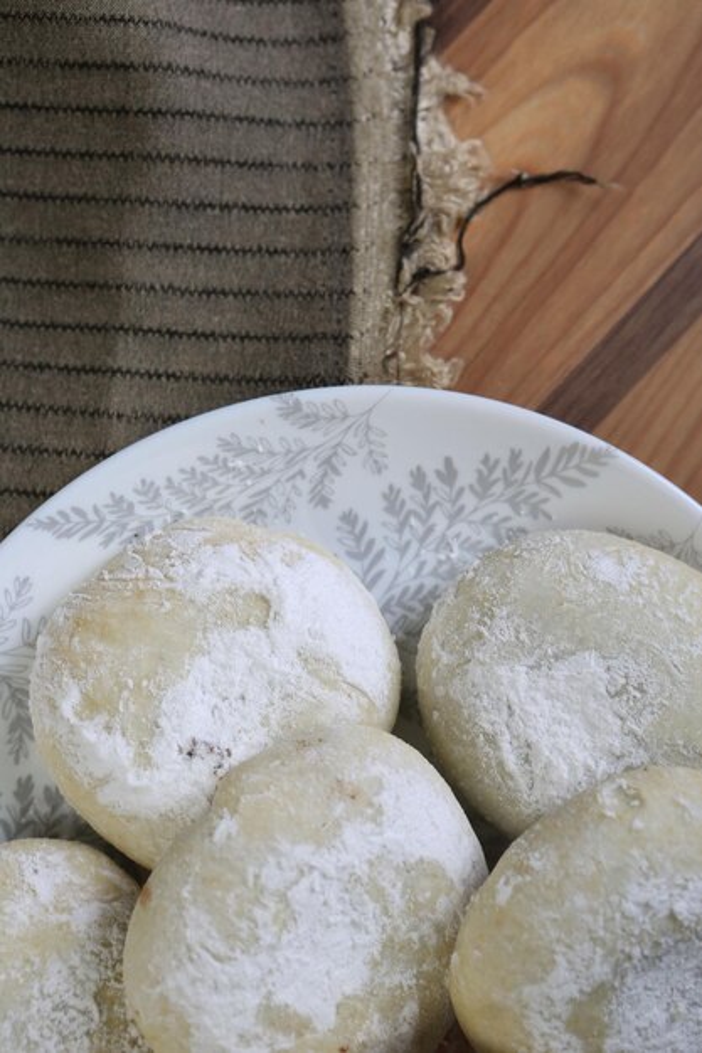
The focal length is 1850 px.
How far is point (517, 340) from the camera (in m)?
0.380
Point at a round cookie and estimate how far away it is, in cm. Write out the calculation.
Position in the image: (199, 670)
Endpoints: (44, 757), (361, 582)
Apparent span = √((361 − 44)² + (757 − 582)²) = 362 px
Real span ≈ 6.4 cm
Distance from the camera = focal length × real span ÷ apparent span = 1850 × 6.4 ÷ 362 = 32.7 cm
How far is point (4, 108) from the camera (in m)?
0.390
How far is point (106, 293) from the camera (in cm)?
38.7
